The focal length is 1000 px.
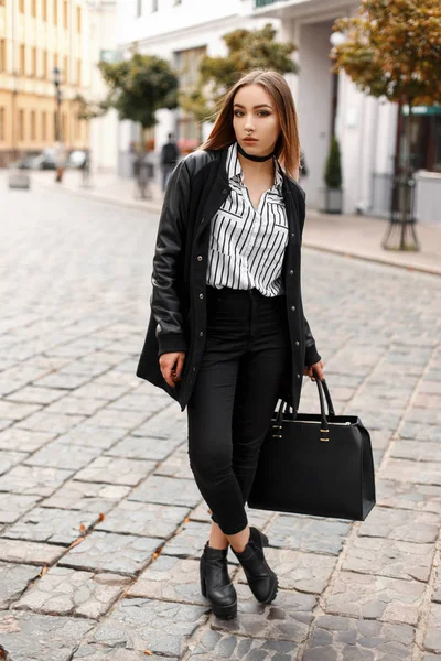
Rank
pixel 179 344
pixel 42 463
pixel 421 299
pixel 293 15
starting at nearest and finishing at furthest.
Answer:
pixel 179 344
pixel 42 463
pixel 421 299
pixel 293 15

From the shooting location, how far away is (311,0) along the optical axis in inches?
893

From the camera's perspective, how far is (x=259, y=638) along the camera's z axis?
329cm

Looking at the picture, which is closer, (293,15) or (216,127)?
(216,127)

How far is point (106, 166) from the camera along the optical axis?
58.3 metres

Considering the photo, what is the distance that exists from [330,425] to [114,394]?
3375mm

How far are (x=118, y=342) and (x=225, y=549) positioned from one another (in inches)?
193

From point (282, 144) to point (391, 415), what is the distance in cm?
316

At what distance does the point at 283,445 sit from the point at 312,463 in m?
0.12

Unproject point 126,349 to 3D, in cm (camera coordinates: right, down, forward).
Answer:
(-75, 15, 799)

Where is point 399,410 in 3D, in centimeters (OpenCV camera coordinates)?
(112, 50, 627)

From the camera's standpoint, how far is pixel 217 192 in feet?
10.5

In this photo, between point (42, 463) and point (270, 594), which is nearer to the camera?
point (270, 594)

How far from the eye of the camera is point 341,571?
12.6 feet

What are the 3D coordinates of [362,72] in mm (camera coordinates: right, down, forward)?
(2074, -3785, 14641)

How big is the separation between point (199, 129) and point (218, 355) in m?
29.6

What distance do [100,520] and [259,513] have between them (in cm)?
70

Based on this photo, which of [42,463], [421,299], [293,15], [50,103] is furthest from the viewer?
[50,103]

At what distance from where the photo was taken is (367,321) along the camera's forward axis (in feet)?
31.1

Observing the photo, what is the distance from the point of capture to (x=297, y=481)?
3.39 meters

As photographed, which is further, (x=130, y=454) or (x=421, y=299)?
(x=421, y=299)

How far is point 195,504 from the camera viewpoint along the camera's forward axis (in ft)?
15.0

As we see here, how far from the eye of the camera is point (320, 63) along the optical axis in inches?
1015
